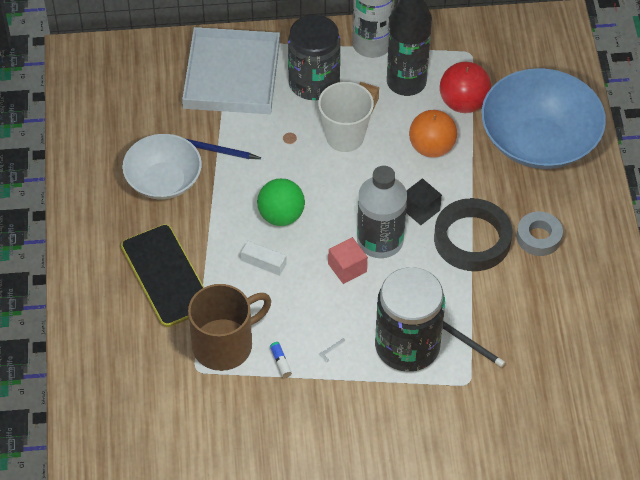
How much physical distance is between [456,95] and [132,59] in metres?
0.494

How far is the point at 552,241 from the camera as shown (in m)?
2.475

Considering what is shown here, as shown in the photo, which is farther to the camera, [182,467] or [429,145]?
[429,145]

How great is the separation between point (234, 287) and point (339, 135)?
321 mm

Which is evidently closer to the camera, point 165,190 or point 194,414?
point 194,414

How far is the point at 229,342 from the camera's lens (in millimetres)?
2322

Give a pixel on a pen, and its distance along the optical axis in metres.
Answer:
[224,150], 2.575 metres

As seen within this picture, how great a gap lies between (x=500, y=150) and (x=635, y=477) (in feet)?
1.687

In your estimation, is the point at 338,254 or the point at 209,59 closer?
the point at 338,254

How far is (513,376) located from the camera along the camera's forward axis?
2.374m

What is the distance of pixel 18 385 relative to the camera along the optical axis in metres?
3.302

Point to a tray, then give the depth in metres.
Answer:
(231, 70), 2.668 metres

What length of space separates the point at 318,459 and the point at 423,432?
14.2 centimetres

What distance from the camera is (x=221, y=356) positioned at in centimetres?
234.6

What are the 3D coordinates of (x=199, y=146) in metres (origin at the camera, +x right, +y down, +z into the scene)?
(-0.174, -0.135, 2.580)

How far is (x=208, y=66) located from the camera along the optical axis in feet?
8.766

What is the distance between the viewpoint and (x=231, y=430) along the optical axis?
232.6 cm

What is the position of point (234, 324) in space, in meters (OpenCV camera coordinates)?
(-0.115, 0.114, 2.413)

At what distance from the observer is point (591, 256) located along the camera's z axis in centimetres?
248.4
